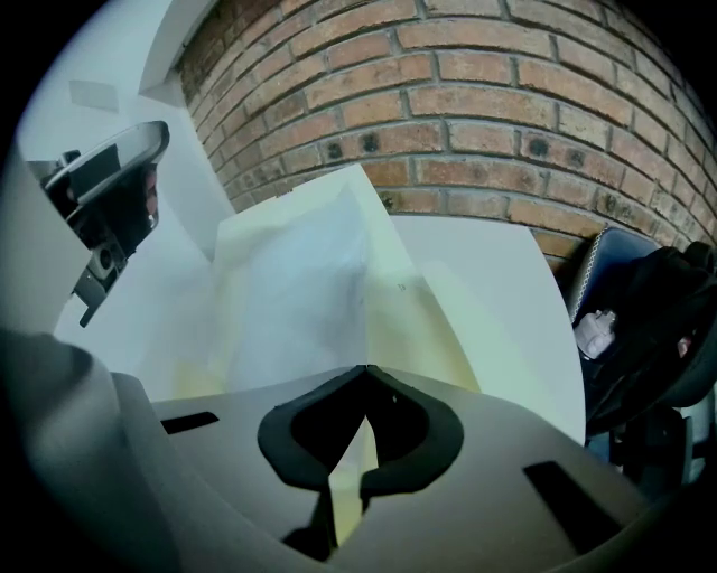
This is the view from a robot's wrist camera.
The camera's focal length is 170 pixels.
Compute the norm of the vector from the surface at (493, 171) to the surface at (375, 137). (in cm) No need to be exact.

around 21 cm

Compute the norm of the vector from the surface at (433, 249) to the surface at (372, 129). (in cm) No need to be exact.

around 24 cm

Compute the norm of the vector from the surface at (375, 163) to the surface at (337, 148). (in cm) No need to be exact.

around 8 cm

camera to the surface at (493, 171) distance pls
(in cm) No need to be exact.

around 21 cm

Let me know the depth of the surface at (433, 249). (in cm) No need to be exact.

around 27 cm

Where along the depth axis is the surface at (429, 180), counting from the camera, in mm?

around 270 mm

